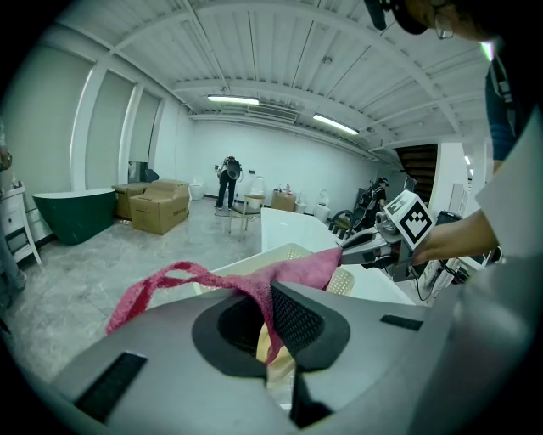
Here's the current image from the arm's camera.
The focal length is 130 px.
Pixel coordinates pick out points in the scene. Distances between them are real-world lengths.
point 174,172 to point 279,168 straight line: 3.38m
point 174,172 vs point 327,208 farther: point 327,208
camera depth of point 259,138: 3.79m
